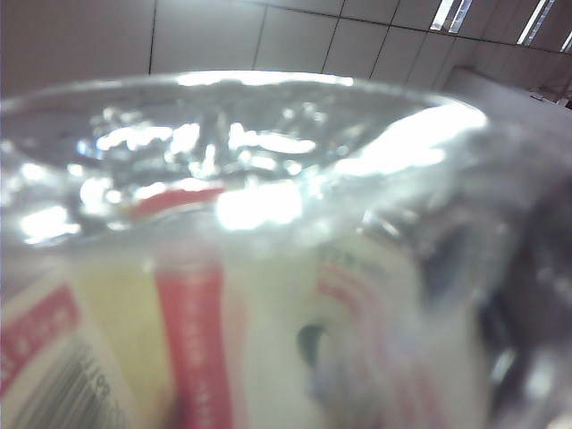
[request] does the surface at 406,49 sit closer to the lens than the surface at 37,64 does
Return a boolean.
[reply] false
[request] Distance between the surface at 469,59 and the surface at 71,26 please
(in centimeters) Number only.
[reply] 320
[request] Which of the surface at 71,26 and the surface at 503,40 is at the greater distance from the camera?
[reply] surface at 503,40
[request] What's the straight distance from the surface at 355,40 over to the surface at 406,49 (centimeters)? Number only.
[reply] 60
[request] In the actual world, the surface at 503,40 is how far from the surface at 37,64 (centimeters)? Number only.
[reply] 364
